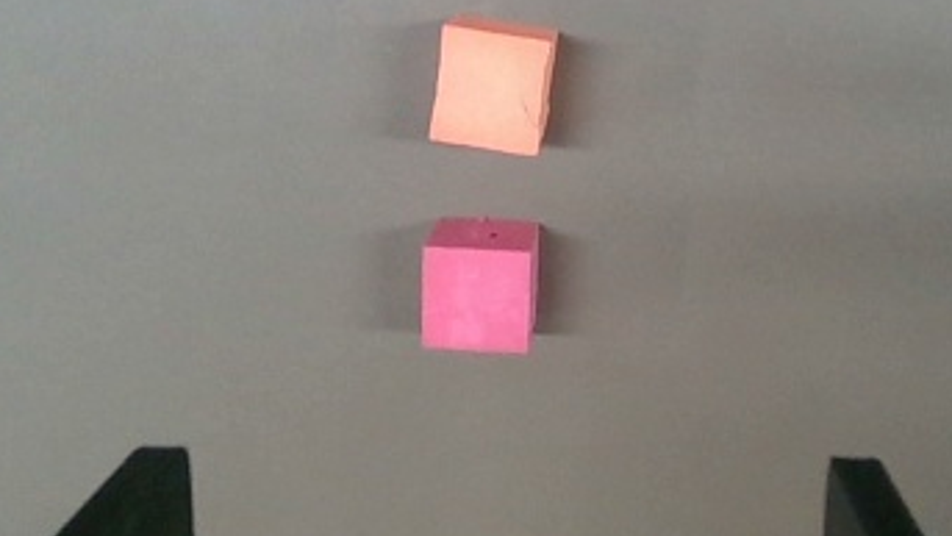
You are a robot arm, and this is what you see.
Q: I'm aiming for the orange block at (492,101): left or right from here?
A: left
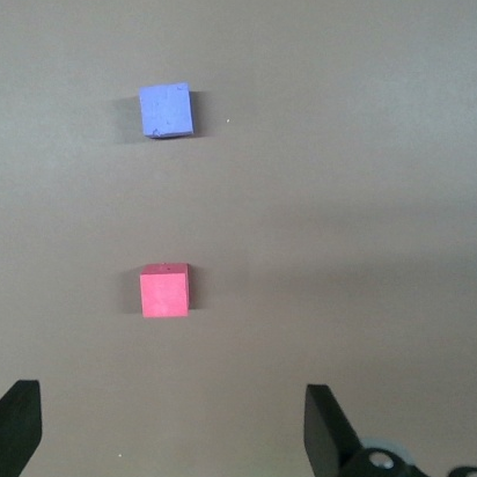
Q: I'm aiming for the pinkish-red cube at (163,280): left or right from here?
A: left
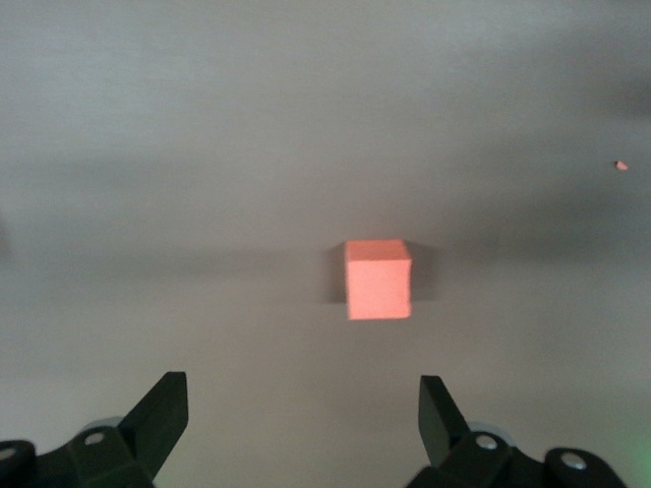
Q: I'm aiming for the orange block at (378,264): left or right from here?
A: right
